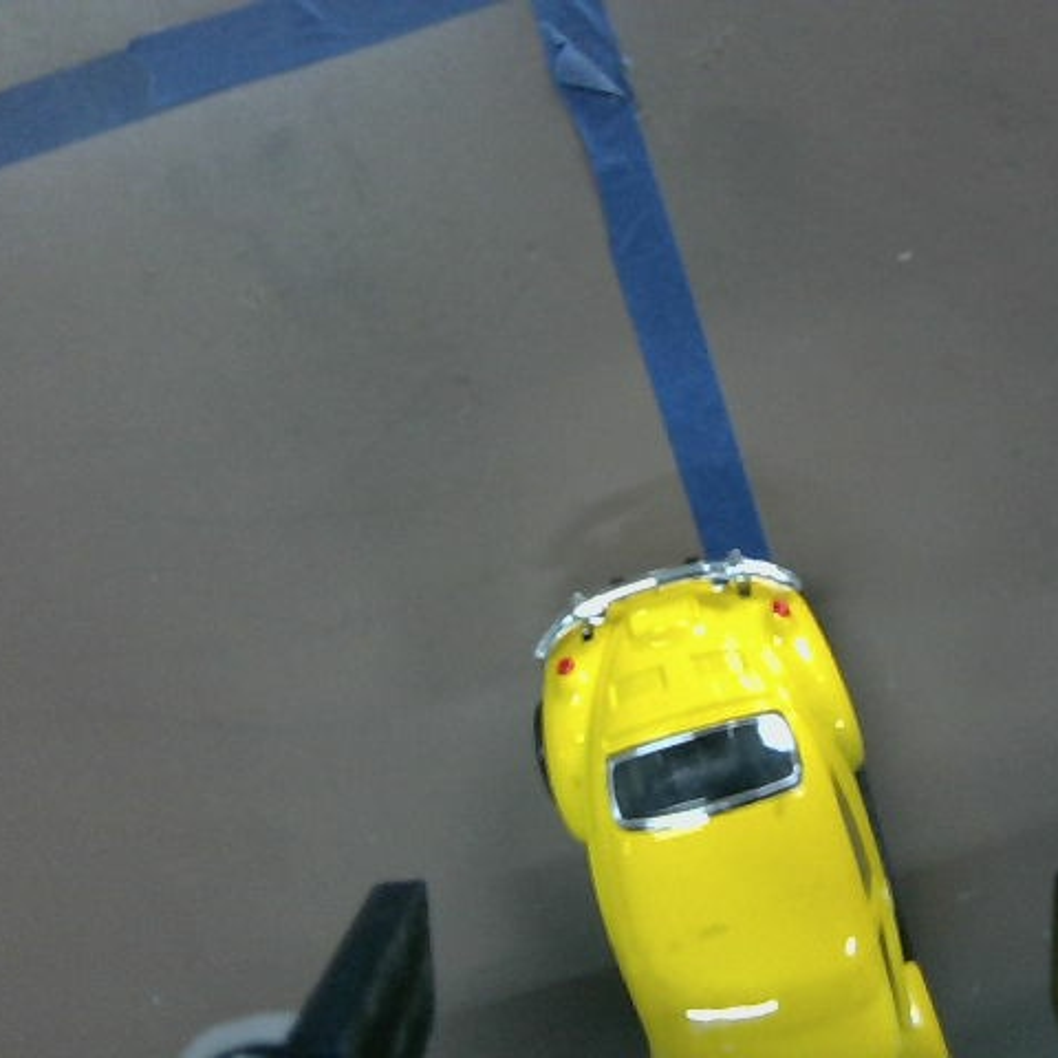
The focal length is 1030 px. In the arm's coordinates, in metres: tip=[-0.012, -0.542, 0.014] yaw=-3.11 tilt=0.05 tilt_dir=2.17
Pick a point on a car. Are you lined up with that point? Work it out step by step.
Car: pixel (719, 860)
Where the gripper would land: (734, 898)
Error right in the picture ≈ -0.004 m
Error up in the picture ≈ 0.017 m
Picture right, in the arm's axes = (cos(yaw), sin(yaw)) = (cos(-3.11), sin(-3.11)) = (-1.000, -0.032)
Picture up, in the arm's axes = (-sin(yaw), cos(yaw)) = (0.032, -1.000)
Move = error right × picture right + error up × picture up = -0.004 × (-1.000, -0.032) + 0.017 × (0.032, -1.000) = (0.005, -0.017) m
Goal = tip + move = (-0.012, -0.542) + (0.005, -0.017) = (-0.007, -0.559) m
Length of the move = √(0.005² + (-0.017)²) = 0.018 m
Lined up (within 0.02 m)? 0.018 < 0.02, so yes
